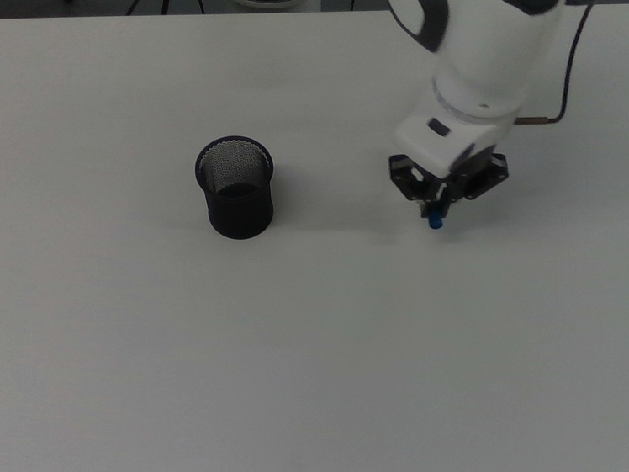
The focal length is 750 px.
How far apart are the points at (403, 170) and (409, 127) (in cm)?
12.5
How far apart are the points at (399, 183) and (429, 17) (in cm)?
21.9
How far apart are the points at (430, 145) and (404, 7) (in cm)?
12.1
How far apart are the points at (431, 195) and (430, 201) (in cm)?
1.6
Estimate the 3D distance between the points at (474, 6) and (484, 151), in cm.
18.1
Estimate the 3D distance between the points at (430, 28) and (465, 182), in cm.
21.3
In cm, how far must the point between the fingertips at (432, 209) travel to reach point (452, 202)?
3.3
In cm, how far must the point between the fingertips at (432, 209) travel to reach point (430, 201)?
3.9
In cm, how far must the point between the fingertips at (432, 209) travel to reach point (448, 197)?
4.6
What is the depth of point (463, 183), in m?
0.818
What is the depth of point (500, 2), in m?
0.568
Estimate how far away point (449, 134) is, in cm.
68.0
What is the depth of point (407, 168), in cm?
80.8
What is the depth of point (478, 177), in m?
0.839
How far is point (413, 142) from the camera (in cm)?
68.3
